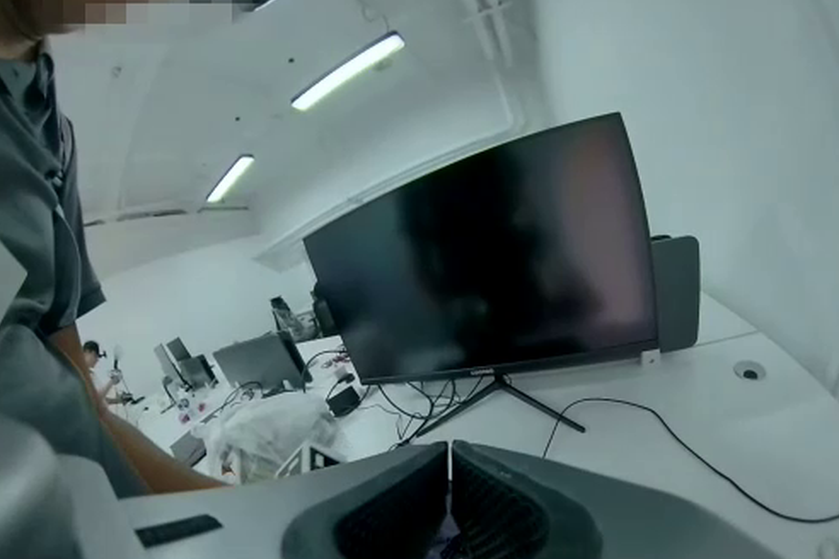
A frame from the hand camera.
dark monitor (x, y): (488, 259)
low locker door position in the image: can't see any low locker door
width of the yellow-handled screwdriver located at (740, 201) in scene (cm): not in view
